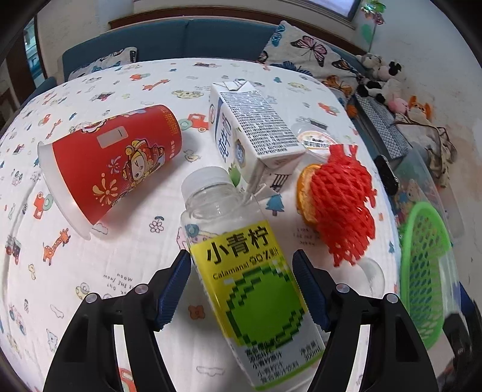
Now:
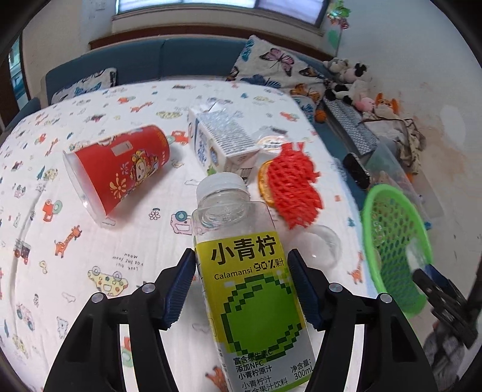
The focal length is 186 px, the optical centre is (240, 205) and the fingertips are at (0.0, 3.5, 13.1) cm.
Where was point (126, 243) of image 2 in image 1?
[120, 257]
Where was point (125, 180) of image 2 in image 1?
[115, 181]
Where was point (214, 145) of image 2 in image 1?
[242, 137]
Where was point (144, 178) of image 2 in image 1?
[144, 176]
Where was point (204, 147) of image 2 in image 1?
[226, 138]
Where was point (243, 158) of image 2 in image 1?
[282, 161]
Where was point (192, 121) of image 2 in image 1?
[214, 102]
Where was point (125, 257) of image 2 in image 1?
[117, 278]
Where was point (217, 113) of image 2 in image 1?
[248, 95]
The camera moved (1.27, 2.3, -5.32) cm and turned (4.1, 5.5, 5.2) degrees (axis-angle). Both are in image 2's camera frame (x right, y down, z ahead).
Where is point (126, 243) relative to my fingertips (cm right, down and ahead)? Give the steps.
Match in image 1: (120, 257)
Lens distortion: too large to triangulate
Depth ≈ 16.5 cm
Right of the camera ≈ -12.0 cm
Down from the camera ≈ 4.0 cm
Offset = (right, down, depth) - fingertips = (-12.0, 4.0, 16.5) - (0.0, 3.5, 13.1) = (-12.0, 0.5, 3.4) cm
Between the fingers? no
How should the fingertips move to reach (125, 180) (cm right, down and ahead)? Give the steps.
Match in image 1: (115, 181)
Lens distortion: significant, but it mostly cancels in the depth
Corrected for the turn = (115, 181) rotated by (-4.1, -5.5, -5.2) degrees = (87, 206)
Parallax in x = 87 - 125 = -38 px
Pixels from centre = 87 - 240 = -153 px
Depth = (focal length * move right - pixels from centre * move ahead) / parallax = (186 * 1.27 - (-153) * (-5.32)) / (-38) = (236.22 - 813.96) / (-38) = -577.74 / (-38) = 15.2 cm
Right of the camera ≈ -11.0 cm
Down from the camera ≈ -2.4 cm
Offset = (right, down, depth) - fingertips = (-11.0, -2.4, 15.2) - (0.0, 3.5, 13.1) = (-11.0, -5.9, 2.1) cm
Between the fingers? no
